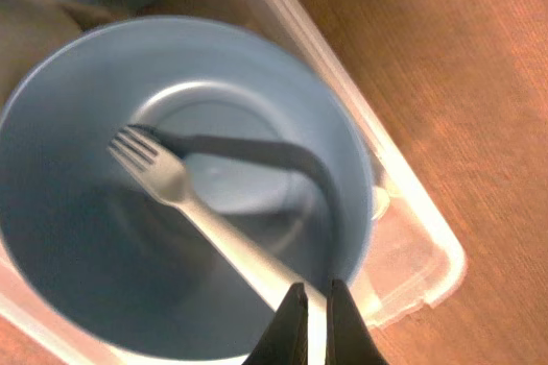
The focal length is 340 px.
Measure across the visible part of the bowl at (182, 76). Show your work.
Actual size ≈ 16.4 cm
Edges: (32, 286), (323, 82)
Apparent size = √((323 - 32)² + (286 - 82)²) = 355 px
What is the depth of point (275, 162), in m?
0.213
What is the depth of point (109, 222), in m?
0.196
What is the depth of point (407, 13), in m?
0.227
